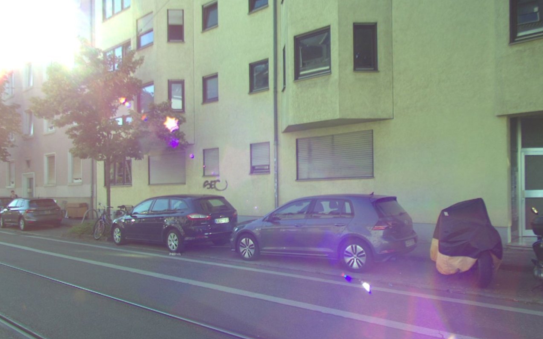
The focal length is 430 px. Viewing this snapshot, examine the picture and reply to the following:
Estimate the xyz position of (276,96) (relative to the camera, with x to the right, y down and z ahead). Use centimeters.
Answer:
(12, -228, 1393)

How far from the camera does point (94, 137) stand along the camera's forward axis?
15.1 m

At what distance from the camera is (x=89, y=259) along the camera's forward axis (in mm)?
9611

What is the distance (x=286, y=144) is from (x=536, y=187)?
6.70 metres

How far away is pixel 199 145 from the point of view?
641 inches

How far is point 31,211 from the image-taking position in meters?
18.0

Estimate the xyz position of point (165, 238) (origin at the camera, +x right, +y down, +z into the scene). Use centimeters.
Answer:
(-285, 180, 1114)

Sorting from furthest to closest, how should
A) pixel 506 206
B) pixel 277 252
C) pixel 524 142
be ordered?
1. pixel 524 142
2. pixel 506 206
3. pixel 277 252

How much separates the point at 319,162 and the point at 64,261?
7523 millimetres

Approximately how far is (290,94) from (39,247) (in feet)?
28.3

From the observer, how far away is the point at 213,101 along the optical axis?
15934 mm

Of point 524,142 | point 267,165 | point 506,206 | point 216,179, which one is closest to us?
point 506,206

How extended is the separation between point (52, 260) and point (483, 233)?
8.71m

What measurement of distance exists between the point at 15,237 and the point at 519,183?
17.2 metres

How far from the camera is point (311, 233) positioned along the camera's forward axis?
28.3 feet

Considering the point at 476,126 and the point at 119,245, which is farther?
the point at 119,245

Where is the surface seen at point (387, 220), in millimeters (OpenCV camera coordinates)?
(2113, 921, 8032)

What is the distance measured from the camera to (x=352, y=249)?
26.6ft

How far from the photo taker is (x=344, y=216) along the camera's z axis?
27.1 ft

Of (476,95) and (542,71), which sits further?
(476,95)

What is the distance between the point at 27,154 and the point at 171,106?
1611cm

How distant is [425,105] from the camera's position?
11.1 m

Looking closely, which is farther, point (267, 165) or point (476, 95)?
point (267, 165)
